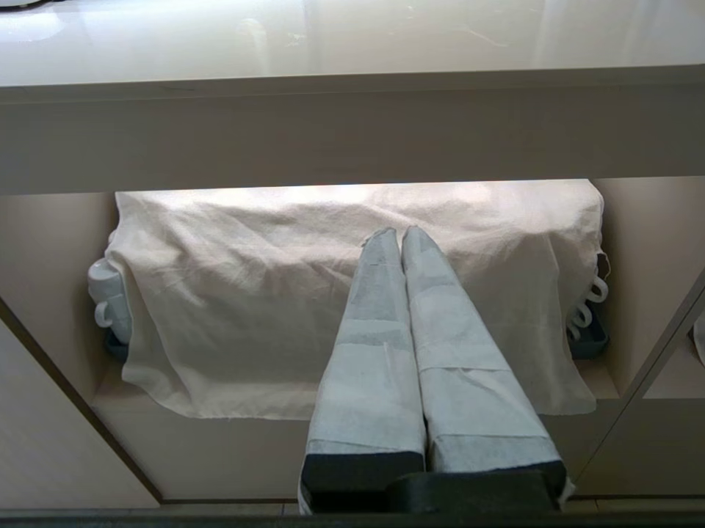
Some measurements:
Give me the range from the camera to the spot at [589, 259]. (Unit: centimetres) About 66.8 cm from the camera.
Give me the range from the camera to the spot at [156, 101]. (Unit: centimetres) About 38.5 cm from the camera.
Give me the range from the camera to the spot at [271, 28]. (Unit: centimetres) About 45.9 cm from the camera.
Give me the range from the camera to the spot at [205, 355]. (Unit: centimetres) About 73.9 cm from the camera.
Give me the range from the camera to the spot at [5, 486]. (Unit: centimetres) About 90.2 cm from the camera.
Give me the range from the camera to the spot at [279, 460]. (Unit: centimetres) About 85.2 cm from the camera.
